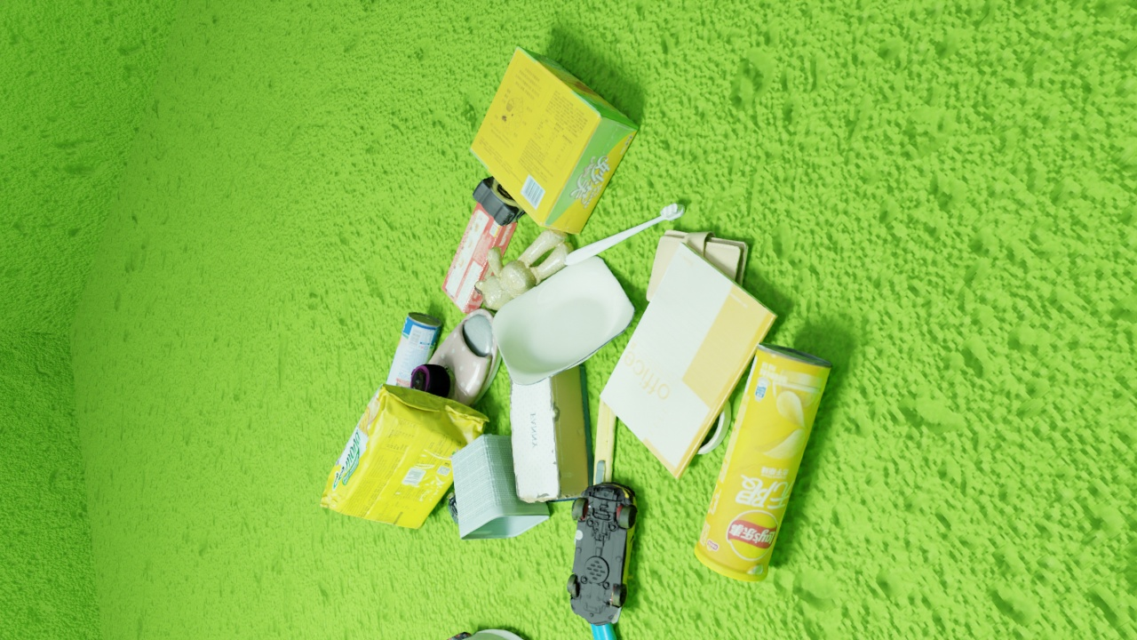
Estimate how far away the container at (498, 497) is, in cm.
103.5
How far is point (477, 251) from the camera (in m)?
1.15
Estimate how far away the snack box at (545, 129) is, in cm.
103.7
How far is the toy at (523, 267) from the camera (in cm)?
106.2
